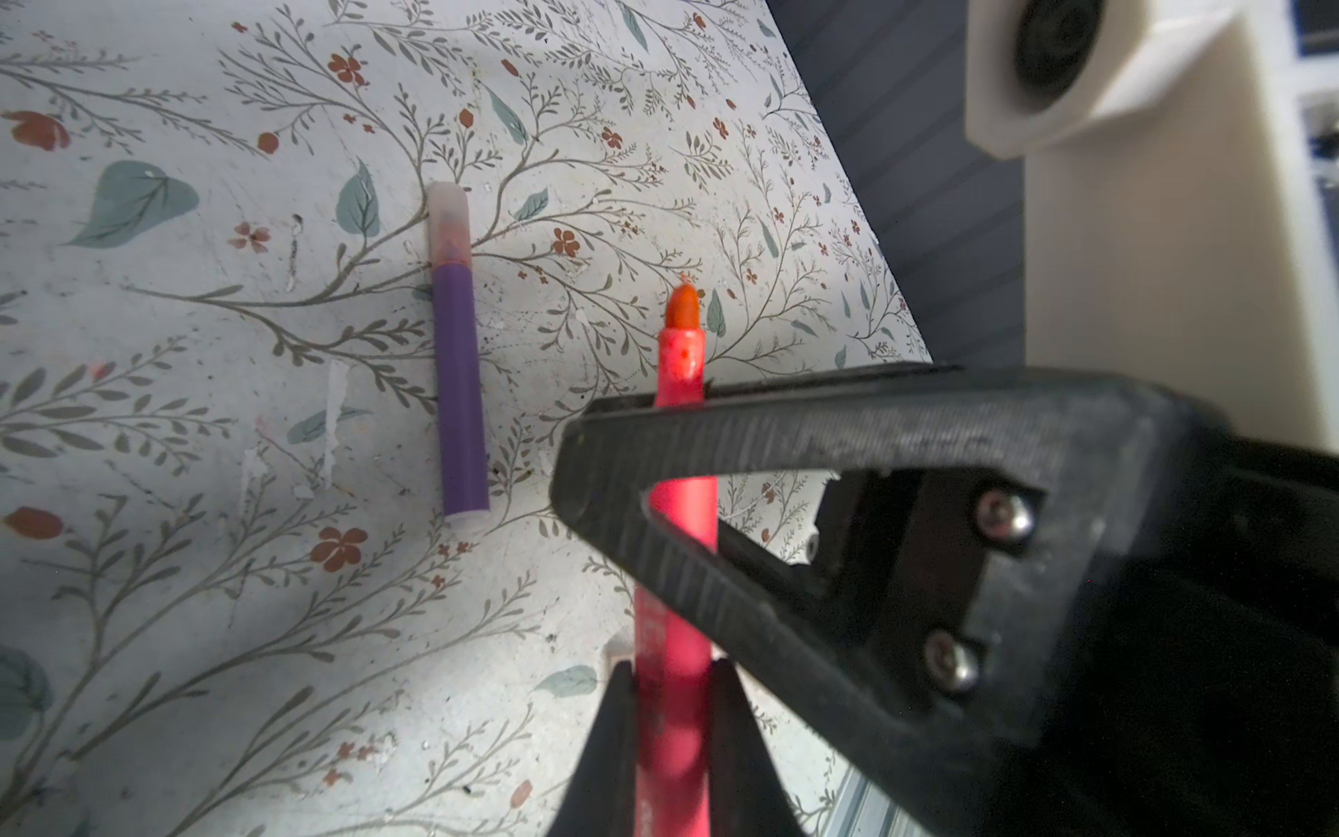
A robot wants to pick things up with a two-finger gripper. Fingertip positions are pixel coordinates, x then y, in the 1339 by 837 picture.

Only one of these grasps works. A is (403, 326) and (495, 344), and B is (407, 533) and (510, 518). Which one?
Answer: A

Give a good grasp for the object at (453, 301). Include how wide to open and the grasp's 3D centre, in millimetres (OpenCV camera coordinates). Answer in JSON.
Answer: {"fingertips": [[401, 327], [497, 340]], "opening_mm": 36, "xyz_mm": [-88, -31, 188]}

